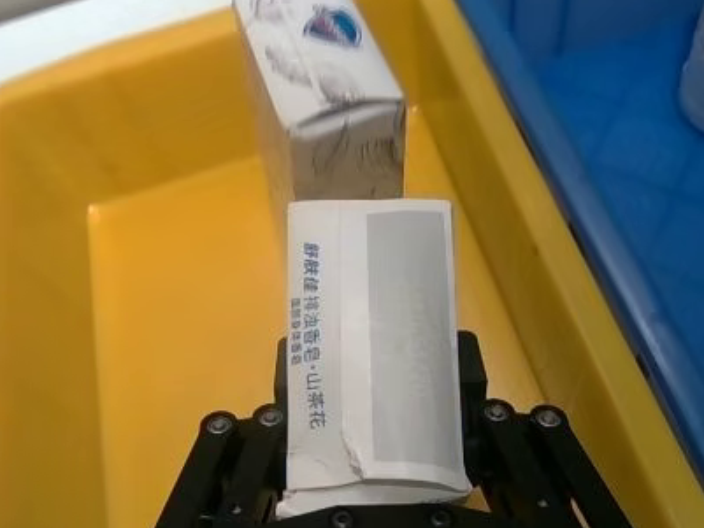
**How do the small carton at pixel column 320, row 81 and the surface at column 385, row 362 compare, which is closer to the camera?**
surface at column 385, row 362

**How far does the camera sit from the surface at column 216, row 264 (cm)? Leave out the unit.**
28.1

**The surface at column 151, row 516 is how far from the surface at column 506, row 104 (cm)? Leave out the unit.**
18.4

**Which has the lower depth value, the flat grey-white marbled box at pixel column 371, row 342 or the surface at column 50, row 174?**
flat grey-white marbled box at pixel column 371, row 342

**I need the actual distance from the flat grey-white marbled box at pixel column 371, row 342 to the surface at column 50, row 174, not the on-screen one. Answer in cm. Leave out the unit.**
18.9

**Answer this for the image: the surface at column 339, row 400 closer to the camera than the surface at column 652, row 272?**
Yes.

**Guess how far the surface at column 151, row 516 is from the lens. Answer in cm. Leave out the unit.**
23.3

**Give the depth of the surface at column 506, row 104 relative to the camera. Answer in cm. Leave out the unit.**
23.0

